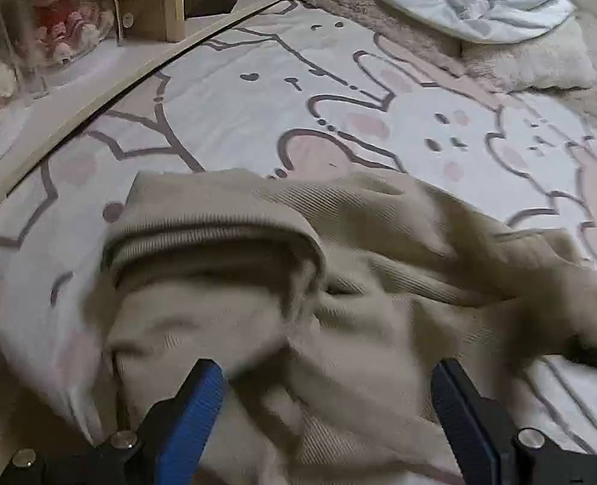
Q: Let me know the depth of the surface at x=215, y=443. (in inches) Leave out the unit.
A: 8.0
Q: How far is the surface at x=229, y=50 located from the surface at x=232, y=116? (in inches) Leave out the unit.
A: 7.4
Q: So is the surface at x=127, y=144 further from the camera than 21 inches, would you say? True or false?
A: False
